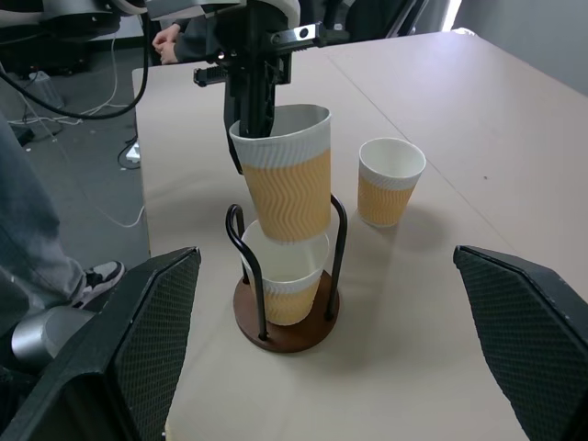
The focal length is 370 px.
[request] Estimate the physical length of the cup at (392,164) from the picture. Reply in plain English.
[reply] The overall length of the cup at (392,164) works out to 10.2 centimetres.
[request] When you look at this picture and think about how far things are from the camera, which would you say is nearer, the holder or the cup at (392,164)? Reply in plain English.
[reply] Looking at the holder and the cup at (392,164), what sits nearer the lens is the holder.
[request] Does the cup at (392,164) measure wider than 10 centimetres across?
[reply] no
